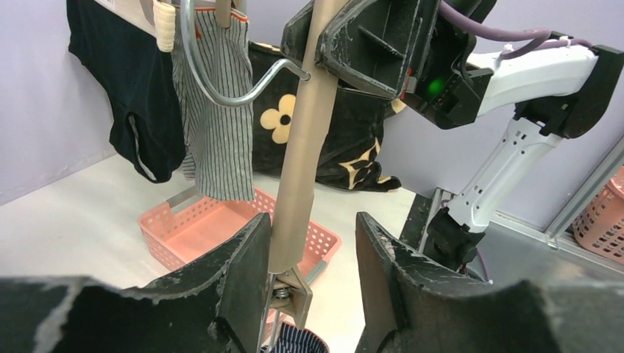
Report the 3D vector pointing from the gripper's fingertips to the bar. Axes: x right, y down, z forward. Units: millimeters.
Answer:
(-5, -32, -2)
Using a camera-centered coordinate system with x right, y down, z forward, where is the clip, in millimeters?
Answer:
(-13, 62, 168)
